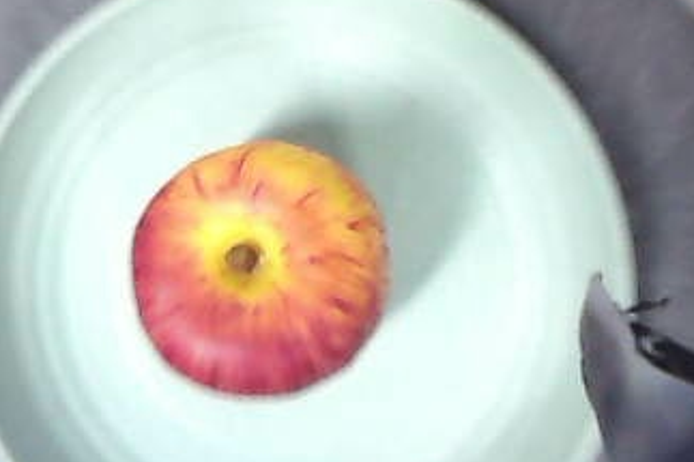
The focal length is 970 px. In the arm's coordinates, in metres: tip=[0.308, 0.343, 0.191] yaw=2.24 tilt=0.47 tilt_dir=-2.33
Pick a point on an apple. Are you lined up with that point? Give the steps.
Apple: at (261, 246)
Spot straight below the gripper: (281, 287)
Gap right in the picture ≈ -0.005 m
Gap up in the picture ≈ 0.009 m
Picture right, in the arm's axes = (cos(yaw), sin(yaw)) = (cos(2.24), sin(2.24)) = (-0.620, 0.784)
Picture up, in the arm's axes = (-sin(yaw), cos(yaw)) = (-0.784, -0.620)
Move = gap right × picture right + gap up × picture up = -0.005 × (-0.620, 0.784) + 0.009 × (-0.784, -0.620) = (-0.004, -0.009) m
Target = tip + move = (0.308, 0.343) + (-0.004, -0.009) = (0.304, 0.334) m
Length of the move = √((-0.004)² + (-0.009)²) = 0.010 m
Lined up (within 0.02 m)? 0.010 < 0.02, so yes
